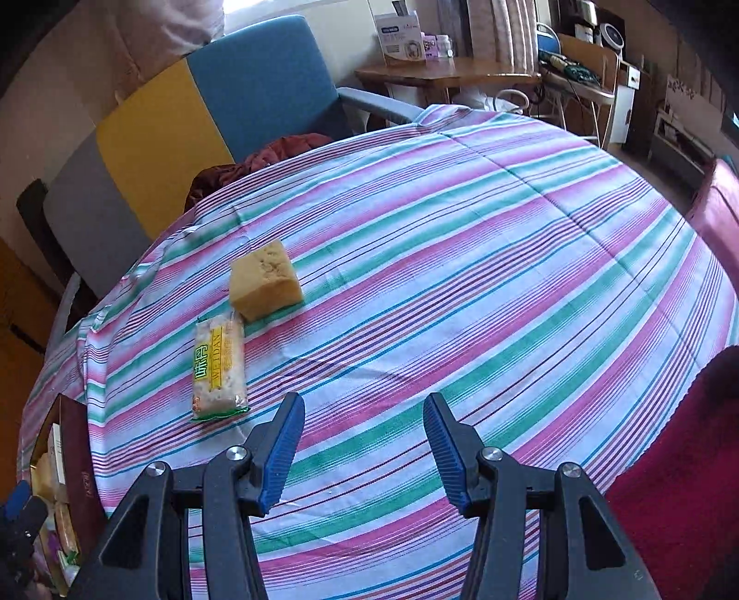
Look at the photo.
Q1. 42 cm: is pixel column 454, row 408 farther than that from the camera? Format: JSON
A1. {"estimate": false}

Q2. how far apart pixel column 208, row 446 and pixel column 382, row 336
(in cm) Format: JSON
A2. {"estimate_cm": 16.8}

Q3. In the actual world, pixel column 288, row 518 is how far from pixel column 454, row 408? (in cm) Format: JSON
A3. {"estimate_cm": 13.4}

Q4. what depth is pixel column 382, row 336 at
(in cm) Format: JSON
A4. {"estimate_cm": 21.3}

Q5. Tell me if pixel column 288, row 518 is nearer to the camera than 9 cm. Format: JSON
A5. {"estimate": false}

